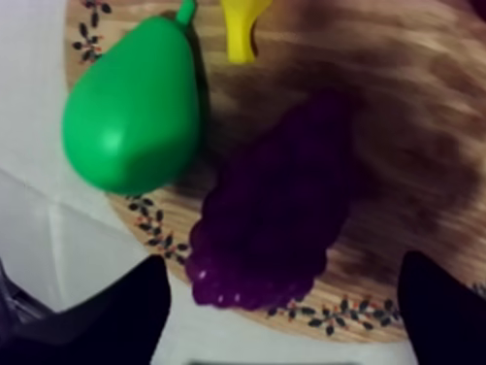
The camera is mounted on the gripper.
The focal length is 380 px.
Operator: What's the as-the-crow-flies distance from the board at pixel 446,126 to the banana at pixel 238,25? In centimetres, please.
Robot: About 10.2 cm, straight-line.
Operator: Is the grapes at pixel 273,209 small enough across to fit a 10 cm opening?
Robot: yes
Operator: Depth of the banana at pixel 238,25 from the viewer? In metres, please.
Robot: The camera is 0.149 m from the banana at pixel 238,25.
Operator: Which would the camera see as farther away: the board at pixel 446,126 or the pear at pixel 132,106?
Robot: It's the board.
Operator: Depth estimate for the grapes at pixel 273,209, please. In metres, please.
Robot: About 0.145 m from the camera.
